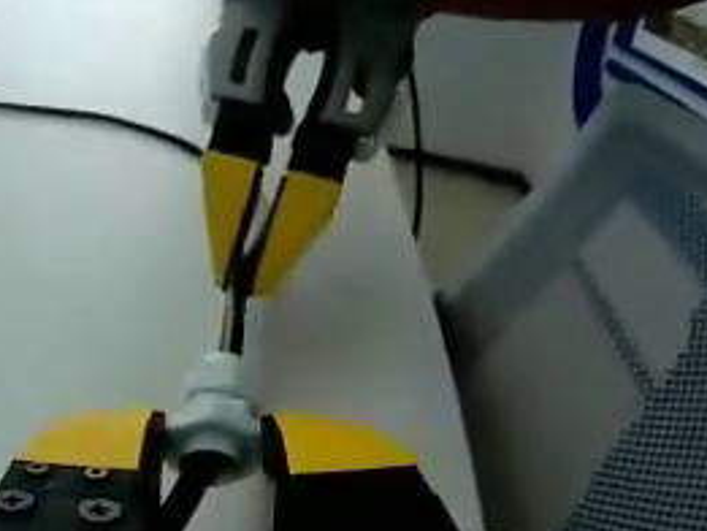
(1) Judging by depth only, is the point at 600,58 nearer to the viewer than the gland at pixel 207,407?
Solution: No.
(2) Let me know the depth of the point at 548,426. Measure in cm. Answer in a sentence.
Solution: The point at 548,426 sits about 25.8 cm away.
(3) Which is at less depth: the point at 483,139 or the point at 23,423? Answer in a sentence.
Solution: That would be the point at 23,423.
